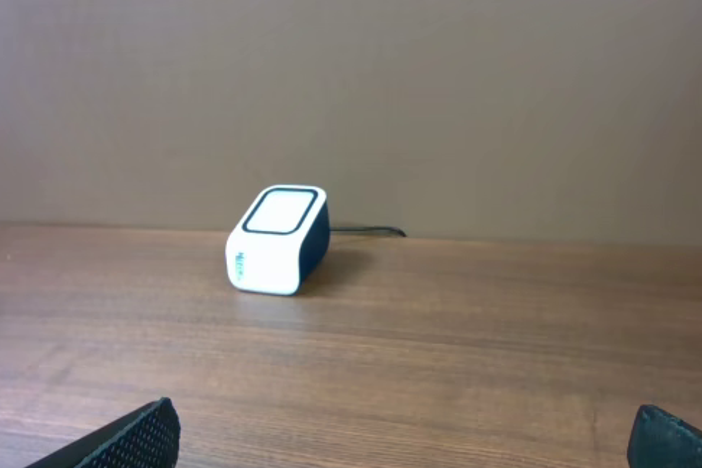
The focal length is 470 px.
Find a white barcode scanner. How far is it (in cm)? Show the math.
Pixel: (279, 239)
Edge pixels: (228, 239), (328, 239)
Apparent span = 328 − 228 = 100 px
True span ≈ 11.1 cm
Distance from the camera = focal length × true span / apparent span = 470 × 11.1 / 100 = 52.2 cm
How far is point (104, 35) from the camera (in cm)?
59.2
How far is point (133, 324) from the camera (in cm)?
47.4
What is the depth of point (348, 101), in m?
0.58
